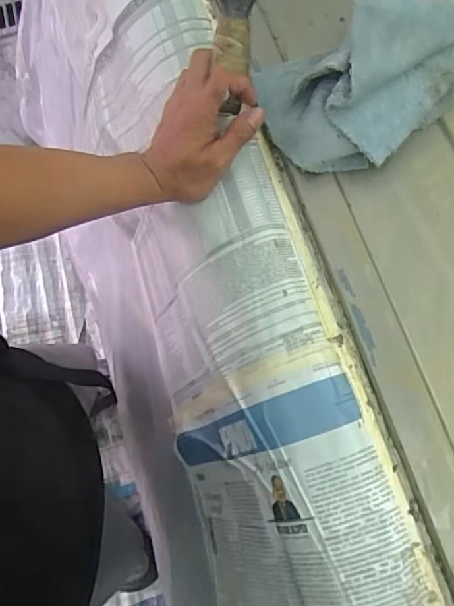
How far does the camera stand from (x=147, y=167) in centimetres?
46.2

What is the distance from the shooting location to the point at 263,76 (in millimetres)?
490

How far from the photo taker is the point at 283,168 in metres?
0.478

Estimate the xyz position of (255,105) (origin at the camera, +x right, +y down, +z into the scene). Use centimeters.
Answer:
(2.6, -17.7, 43.7)

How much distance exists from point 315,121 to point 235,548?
0.414 metres

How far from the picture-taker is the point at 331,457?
412mm

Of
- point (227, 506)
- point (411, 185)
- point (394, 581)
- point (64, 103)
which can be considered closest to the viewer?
point (394, 581)

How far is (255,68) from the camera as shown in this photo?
19.40 inches

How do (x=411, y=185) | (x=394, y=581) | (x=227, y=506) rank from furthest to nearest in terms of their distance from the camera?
(x=227, y=506) → (x=411, y=185) → (x=394, y=581)

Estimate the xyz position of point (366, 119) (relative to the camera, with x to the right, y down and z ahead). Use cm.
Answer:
(12.3, -16.2, 42.3)

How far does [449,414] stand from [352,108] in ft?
0.869

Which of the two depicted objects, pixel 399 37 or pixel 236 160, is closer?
pixel 399 37

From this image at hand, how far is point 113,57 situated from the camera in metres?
0.602

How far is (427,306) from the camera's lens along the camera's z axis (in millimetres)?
420

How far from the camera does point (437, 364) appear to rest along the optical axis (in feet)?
1.344

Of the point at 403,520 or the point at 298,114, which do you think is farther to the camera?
the point at 298,114

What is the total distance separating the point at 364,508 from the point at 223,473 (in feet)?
0.549

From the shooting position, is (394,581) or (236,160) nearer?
(394,581)

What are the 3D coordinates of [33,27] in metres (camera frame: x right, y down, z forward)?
(-0.406, -0.588, 1.073)

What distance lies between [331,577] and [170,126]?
38.8 centimetres

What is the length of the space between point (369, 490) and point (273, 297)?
0.168 meters

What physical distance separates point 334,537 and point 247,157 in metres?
0.329

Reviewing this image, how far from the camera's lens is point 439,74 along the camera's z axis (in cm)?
41.5
